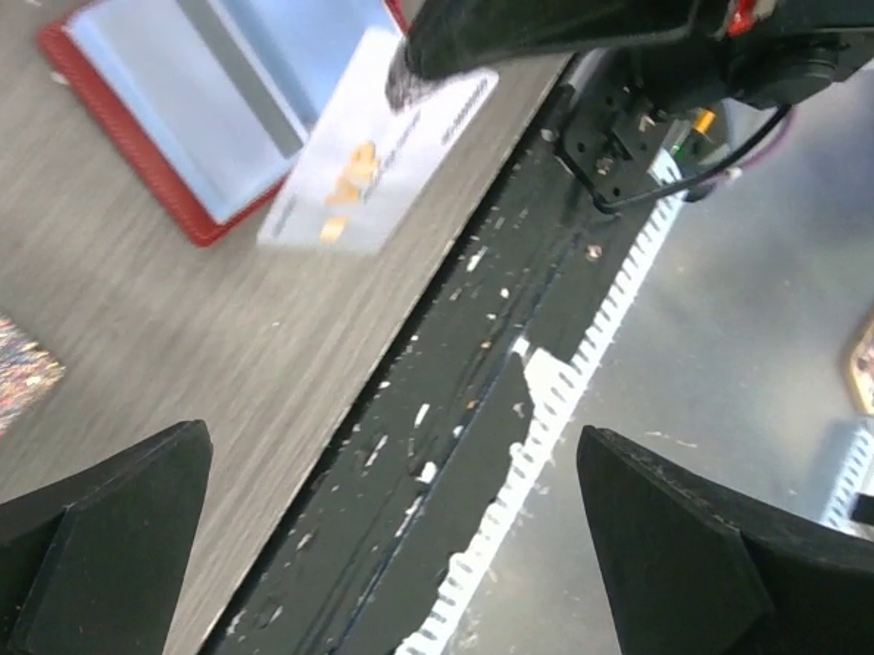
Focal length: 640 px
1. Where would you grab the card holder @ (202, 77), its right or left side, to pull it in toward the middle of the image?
right
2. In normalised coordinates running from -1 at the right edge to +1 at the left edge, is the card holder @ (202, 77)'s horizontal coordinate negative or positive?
positive
